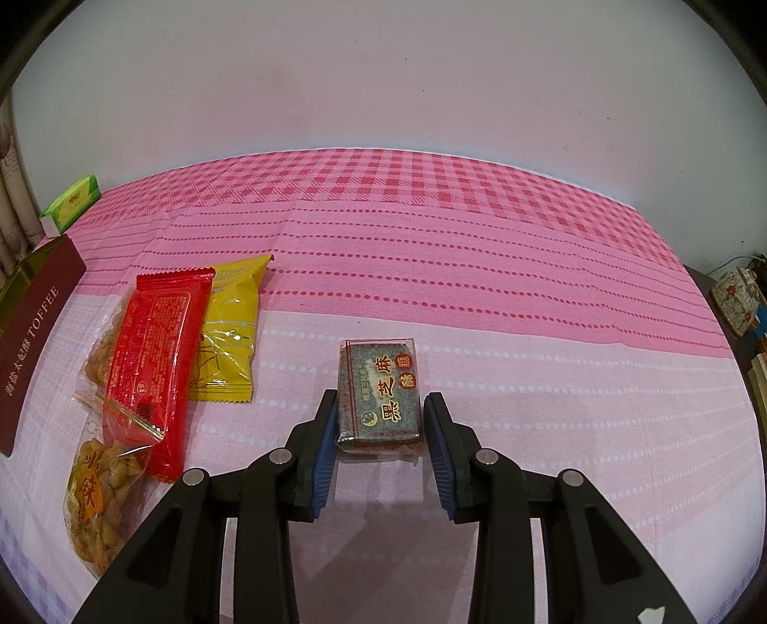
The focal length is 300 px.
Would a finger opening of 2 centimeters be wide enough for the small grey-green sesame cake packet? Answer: No
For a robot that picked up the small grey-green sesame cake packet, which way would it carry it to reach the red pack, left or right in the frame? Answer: Left
